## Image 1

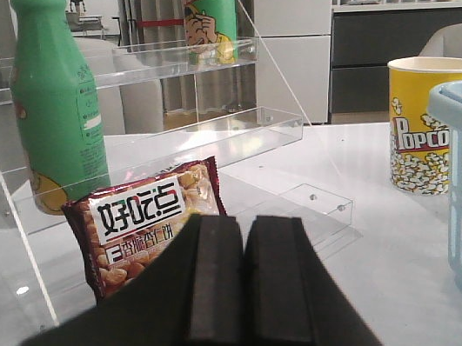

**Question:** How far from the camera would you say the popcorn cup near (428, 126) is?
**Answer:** 54.6 centimetres

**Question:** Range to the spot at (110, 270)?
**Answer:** 34.6 centimetres

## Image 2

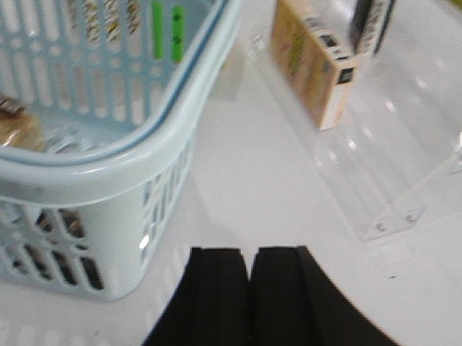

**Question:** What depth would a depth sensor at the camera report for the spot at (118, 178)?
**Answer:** 21.5 centimetres

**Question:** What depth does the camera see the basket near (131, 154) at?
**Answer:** 21.6 centimetres

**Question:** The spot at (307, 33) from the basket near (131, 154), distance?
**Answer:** 32.5 centimetres

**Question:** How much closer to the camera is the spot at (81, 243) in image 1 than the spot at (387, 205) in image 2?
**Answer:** 10.0 centimetres

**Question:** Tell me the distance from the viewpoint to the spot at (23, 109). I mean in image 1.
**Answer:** 34.4 centimetres

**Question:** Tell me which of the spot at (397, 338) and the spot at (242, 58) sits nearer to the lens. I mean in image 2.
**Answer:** the spot at (397, 338)

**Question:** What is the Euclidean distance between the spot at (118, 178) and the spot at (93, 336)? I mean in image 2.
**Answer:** 18.8 centimetres

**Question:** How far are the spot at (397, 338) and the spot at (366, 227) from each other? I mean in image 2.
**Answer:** 10.2 centimetres

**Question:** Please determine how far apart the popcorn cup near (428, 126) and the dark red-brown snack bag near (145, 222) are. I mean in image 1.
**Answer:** 38.8 centimetres

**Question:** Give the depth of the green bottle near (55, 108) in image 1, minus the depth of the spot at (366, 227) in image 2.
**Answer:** -8.4 centimetres

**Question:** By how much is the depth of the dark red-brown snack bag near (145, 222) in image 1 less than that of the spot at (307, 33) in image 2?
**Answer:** 11.9 centimetres

